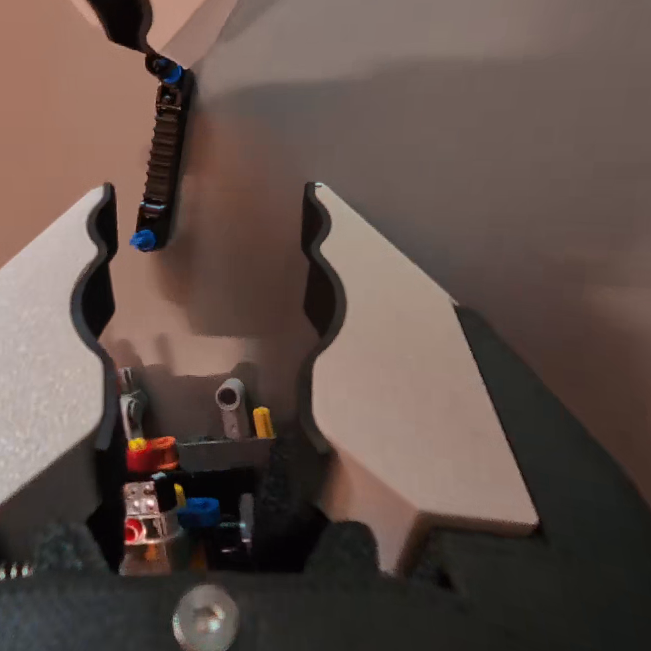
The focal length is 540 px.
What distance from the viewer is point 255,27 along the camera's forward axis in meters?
0.142

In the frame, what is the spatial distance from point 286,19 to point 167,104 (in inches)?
1.62

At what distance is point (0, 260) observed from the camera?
0.161 meters

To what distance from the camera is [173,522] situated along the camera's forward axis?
14.2 centimetres

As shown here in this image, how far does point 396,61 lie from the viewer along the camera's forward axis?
14.3cm

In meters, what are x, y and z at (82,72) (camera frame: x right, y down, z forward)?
(-0.075, -0.078, 0.147)

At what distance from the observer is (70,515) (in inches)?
2.73

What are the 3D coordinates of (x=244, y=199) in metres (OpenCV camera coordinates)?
(-0.024, -0.037, 0.154)

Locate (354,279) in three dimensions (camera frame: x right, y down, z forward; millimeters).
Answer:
(4, -9, 101)

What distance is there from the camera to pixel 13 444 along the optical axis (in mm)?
65

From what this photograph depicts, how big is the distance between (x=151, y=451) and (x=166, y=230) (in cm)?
6.3

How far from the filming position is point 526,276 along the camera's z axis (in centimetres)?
15.5

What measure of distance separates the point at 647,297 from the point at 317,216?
8.8cm

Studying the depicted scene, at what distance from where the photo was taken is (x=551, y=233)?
0.152 meters

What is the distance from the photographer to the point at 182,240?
15.7 cm
